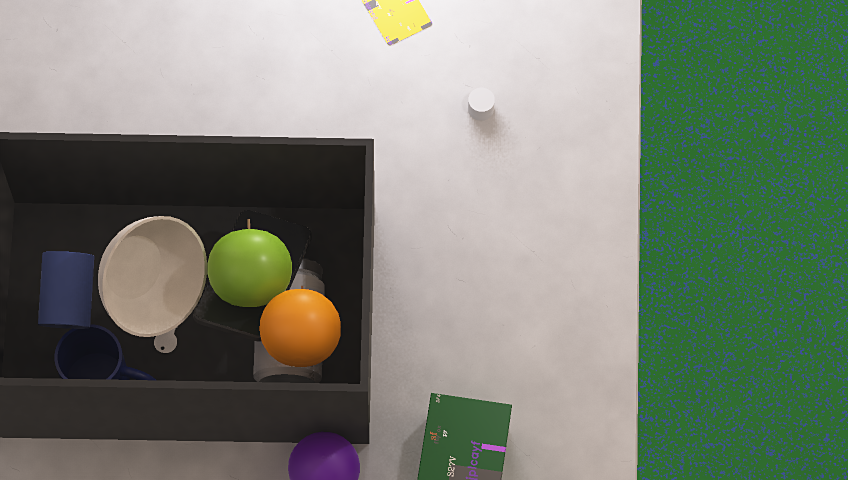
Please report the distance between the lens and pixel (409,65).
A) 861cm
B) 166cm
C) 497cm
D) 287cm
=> D
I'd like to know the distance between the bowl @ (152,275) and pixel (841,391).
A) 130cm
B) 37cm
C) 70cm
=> A
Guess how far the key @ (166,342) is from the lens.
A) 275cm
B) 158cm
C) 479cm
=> A
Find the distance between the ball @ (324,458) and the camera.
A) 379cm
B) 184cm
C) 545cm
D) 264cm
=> D
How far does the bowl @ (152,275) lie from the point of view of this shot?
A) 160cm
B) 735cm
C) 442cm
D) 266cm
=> D
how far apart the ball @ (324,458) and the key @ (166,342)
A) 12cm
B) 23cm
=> B
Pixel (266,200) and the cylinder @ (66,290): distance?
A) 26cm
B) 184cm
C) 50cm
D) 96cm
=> A
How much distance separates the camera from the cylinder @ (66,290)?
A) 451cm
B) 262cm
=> B
